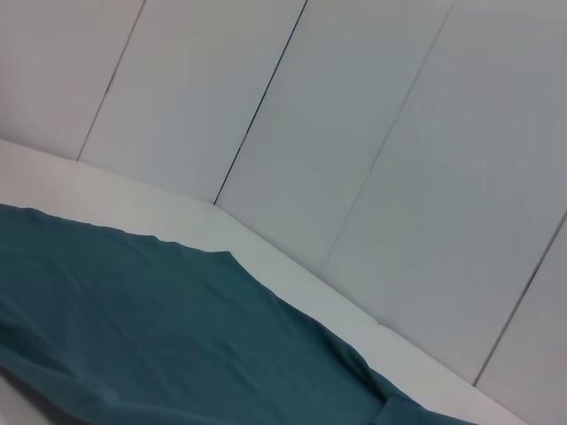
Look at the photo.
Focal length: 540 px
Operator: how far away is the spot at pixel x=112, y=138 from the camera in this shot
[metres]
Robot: 1.16 metres.
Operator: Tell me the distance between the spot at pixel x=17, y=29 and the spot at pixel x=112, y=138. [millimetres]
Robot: 277 millimetres.
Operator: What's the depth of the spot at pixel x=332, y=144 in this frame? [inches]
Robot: 48 inches.
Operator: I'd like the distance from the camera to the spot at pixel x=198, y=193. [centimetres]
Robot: 137 centimetres.
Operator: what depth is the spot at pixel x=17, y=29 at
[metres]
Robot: 0.96 metres.
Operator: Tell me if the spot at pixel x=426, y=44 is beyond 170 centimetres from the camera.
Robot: No.
